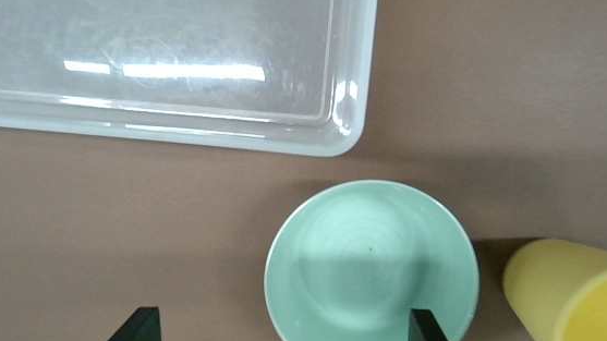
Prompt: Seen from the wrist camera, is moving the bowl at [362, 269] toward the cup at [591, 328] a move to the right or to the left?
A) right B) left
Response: A) right

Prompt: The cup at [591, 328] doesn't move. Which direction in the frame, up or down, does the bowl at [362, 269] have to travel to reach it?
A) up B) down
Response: B) down

